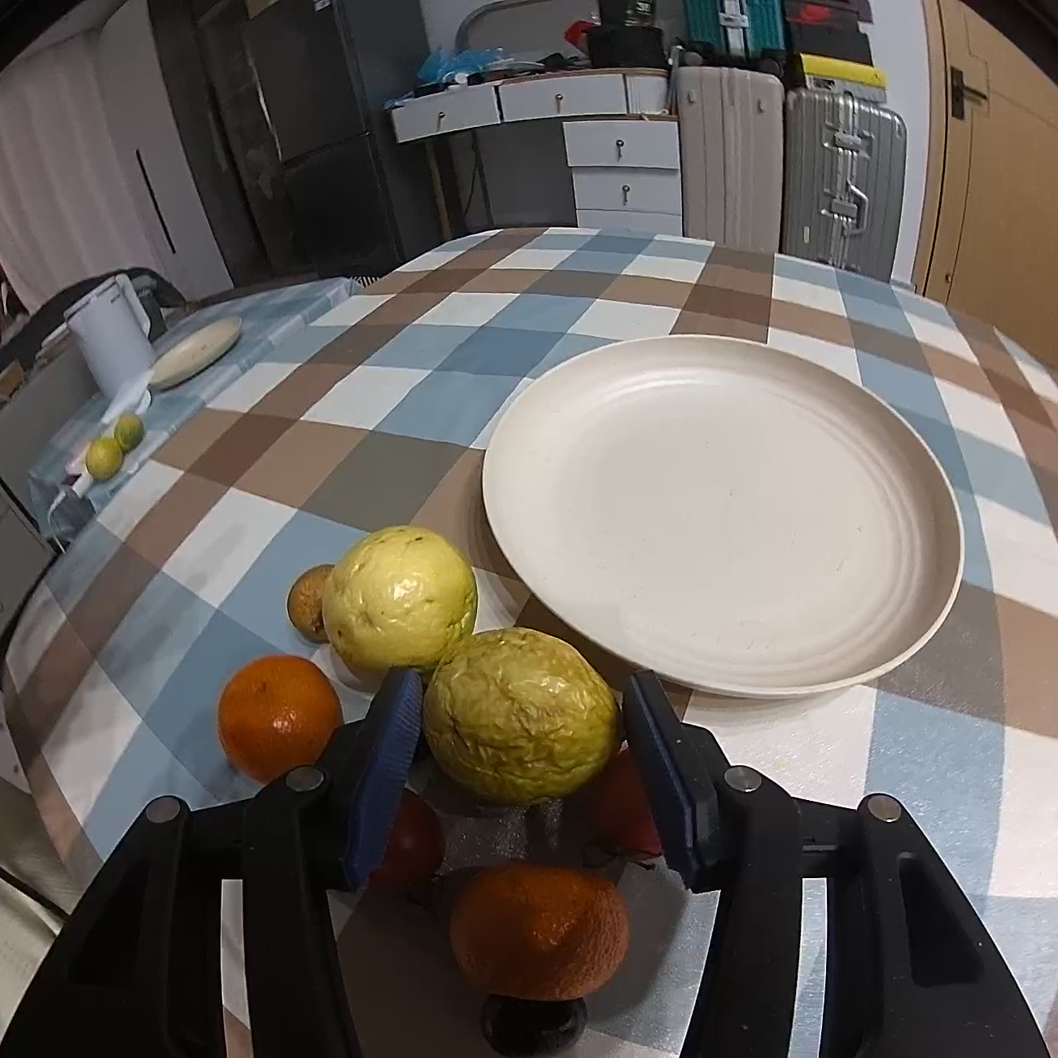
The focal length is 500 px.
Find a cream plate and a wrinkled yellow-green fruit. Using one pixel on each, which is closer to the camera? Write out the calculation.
Cream plate: pixel (197, 351), depth ≈ 65.7 cm
Wrinkled yellow-green fruit: pixel (518, 721), depth ≈ 10.3 cm
Depths: 10.3 < 65.7
Closer: wrinkled yellow-green fruit
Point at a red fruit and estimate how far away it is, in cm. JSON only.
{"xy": [414, 854], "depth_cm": 10.9}
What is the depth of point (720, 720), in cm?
14.3
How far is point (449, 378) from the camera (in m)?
0.289
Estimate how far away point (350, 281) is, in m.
0.775
